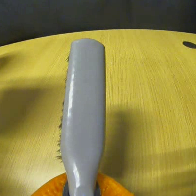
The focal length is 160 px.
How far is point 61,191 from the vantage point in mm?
92

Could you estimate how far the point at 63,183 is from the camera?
102 millimetres

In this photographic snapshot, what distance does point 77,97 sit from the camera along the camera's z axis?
0.111 meters

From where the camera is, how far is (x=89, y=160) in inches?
3.78

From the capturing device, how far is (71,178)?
9.1 cm

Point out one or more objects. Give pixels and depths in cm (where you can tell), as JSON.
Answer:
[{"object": "desktop", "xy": [184, 125]}, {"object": "small broom", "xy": [84, 115], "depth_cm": 10.7}]

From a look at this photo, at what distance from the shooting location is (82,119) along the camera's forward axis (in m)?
0.106

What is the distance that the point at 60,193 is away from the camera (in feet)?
0.291

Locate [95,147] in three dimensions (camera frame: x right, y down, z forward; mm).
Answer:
(-1, 36, 100)

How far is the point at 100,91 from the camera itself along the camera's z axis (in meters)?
0.116

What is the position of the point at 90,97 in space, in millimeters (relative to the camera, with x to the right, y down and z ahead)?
(-5, 0, 113)
